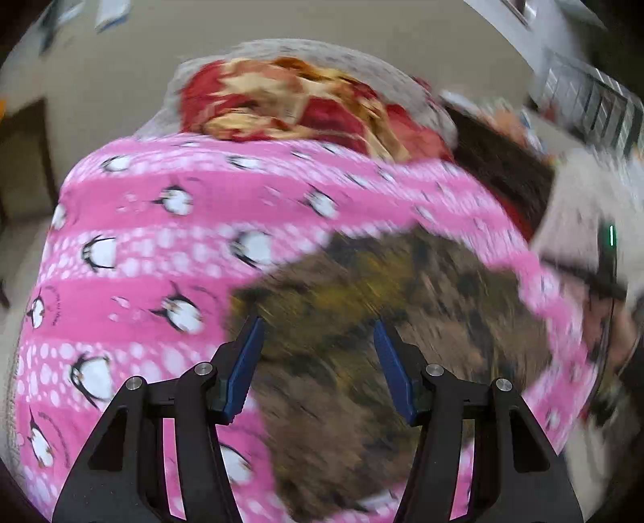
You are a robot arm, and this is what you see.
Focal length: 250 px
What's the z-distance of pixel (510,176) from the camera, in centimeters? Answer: It's 93.3 centimeters away.
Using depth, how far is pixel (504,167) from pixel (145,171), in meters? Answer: Somewhere around 1.440 meters.
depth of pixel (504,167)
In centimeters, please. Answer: Around 95.8 centimeters.
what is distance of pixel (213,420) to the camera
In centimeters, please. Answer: About 5.8 centimeters from the camera.
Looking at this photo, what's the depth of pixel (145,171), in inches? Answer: It's roughly 9.6 inches from the lens.
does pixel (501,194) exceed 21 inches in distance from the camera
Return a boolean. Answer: True
